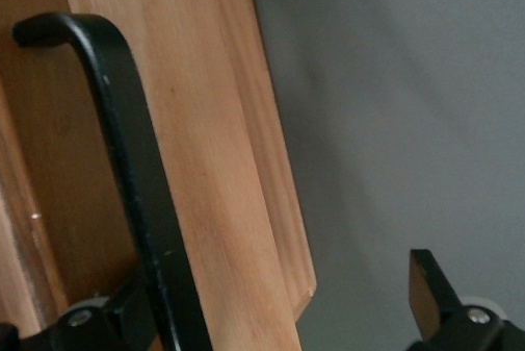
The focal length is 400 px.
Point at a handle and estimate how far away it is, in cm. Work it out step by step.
Position in the image: (96, 40)
Opposite edges: (57, 12), (206, 326)
Apparent size = sqrt((206 - 57)^2 + (326 - 12)^2) = 348 px
Real size ≈ 9.7 cm
Depth = focal length * real size / apparent size = 400 * 9.7 / 348 = 11.1 cm
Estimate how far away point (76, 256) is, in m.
0.125
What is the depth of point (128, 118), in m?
0.105
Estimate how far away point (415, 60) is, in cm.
33.8
